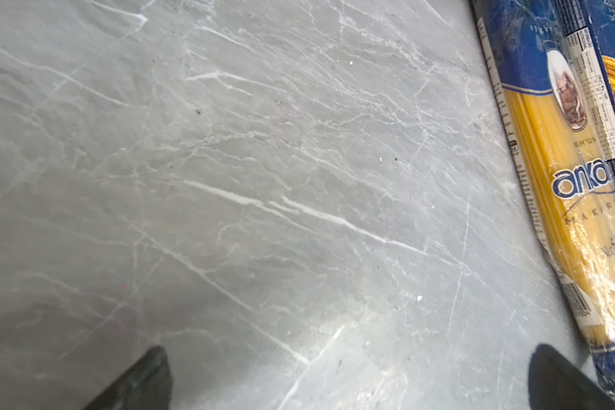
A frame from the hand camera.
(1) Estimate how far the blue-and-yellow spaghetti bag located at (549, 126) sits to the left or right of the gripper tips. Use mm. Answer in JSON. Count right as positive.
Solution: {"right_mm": 132}
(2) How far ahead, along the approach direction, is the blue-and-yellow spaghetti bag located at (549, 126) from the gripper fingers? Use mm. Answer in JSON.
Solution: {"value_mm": 161}
